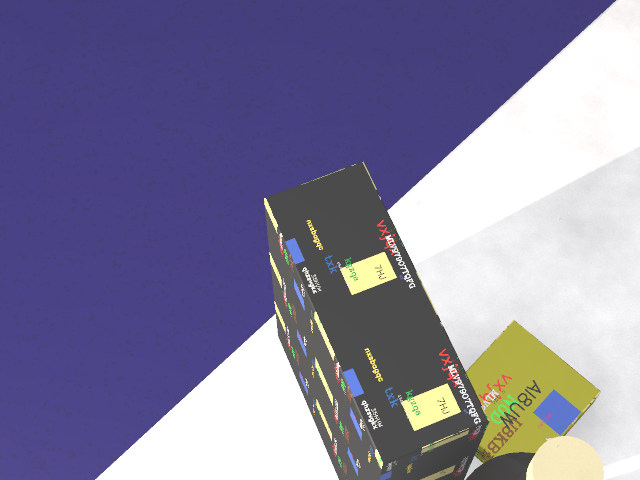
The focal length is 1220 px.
estimated depth of the box seen at (367, 336): 0.63 metres
closer to camera (the surface at (265, 302) vs the surface at (273, 418)): The surface at (273, 418)
viewer distance to the surface at (187, 220): 1.63 metres
